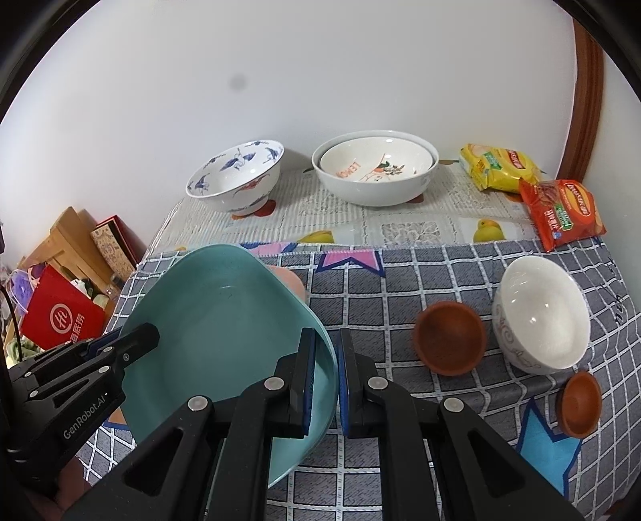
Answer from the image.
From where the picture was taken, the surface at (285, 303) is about 5.3 in away.
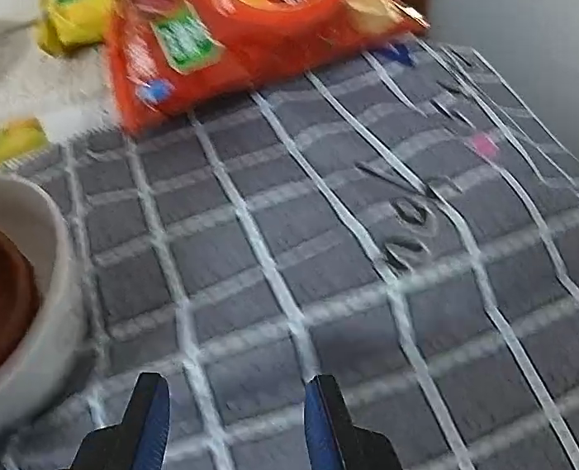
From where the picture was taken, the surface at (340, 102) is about 12.1 in away.
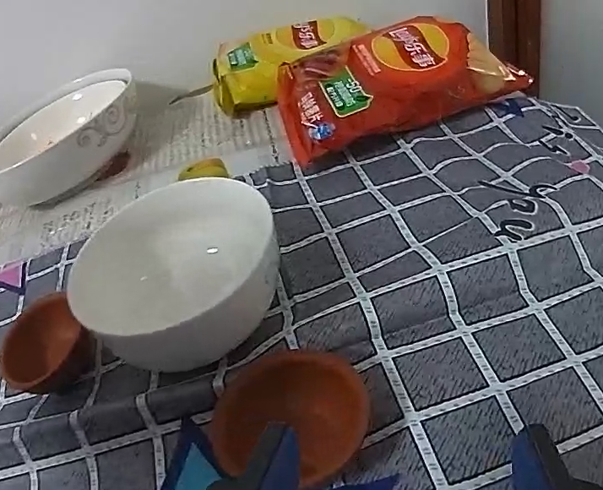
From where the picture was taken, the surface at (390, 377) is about 9.5 in away.
